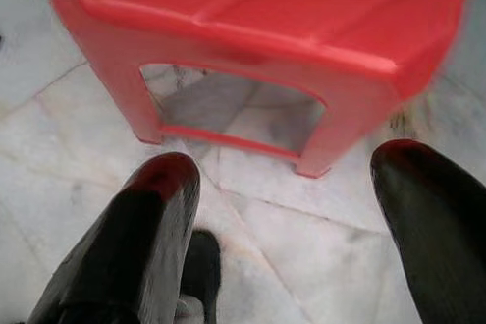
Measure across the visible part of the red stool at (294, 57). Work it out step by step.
Real size ≈ 24.3 cm
Edge pixels: (87, 57), (442, 57)
Size in the image = 442 − 87 = 355 px
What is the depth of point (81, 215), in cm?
66.2
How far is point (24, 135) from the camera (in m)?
0.666
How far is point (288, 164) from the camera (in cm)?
66.0
